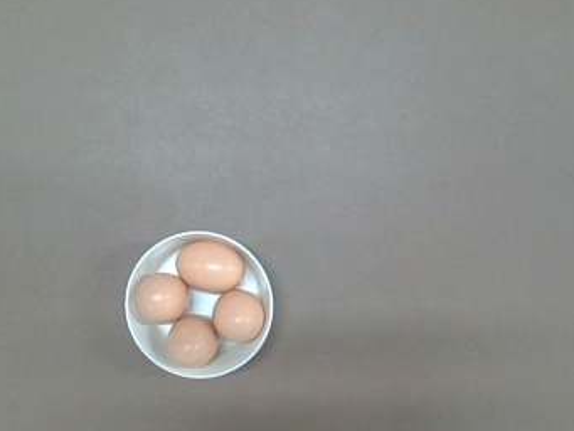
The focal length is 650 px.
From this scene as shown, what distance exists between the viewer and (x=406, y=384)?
56.3 cm

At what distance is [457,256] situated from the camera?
56.5 centimetres

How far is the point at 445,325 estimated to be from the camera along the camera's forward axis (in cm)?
56.4

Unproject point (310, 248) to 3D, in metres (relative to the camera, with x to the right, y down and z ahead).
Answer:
(0.020, 0.029, 0.563)

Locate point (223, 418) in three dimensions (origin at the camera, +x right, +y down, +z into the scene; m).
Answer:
(-0.057, 0.180, 0.561)

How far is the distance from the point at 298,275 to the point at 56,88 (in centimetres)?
26.1

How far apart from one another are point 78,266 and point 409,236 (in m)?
0.288

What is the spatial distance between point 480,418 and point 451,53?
31.5 cm

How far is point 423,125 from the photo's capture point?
1.853 feet

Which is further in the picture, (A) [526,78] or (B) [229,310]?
(A) [526,78]

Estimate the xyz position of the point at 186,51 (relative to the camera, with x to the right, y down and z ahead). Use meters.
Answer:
(-0.085, -0.137, 0.562)

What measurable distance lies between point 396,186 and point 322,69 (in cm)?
11.6

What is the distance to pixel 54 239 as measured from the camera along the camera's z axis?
560 mm

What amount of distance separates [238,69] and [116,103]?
0.350 ft

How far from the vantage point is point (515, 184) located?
0.566 metres

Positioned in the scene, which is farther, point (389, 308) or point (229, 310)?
point (389, 308)

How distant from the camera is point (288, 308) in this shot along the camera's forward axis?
0.562 m

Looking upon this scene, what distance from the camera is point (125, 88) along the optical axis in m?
0.562

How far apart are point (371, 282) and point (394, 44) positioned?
0.656ft

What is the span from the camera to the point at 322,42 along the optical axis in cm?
56.4
